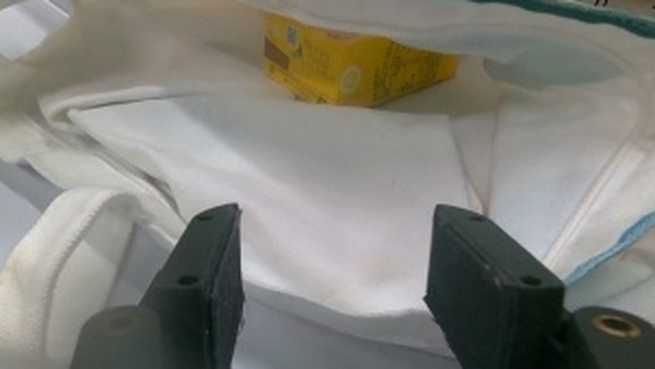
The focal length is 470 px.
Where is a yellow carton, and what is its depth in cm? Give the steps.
Location: (337, 68)
Edges: (265, 52), (425, 86)
Size in the image = √((425 - 265)² + (86 - 52)²) = 164 px
True size ≈ 9.2 cm
Distance = focal length × true size / size in the image = 470 × 9.2 / 164 = 26.4 cm
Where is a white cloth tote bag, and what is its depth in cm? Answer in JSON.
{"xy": [139, 109], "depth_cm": 23.8}
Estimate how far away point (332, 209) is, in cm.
19.2
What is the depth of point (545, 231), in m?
0.169
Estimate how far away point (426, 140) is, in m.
0.217
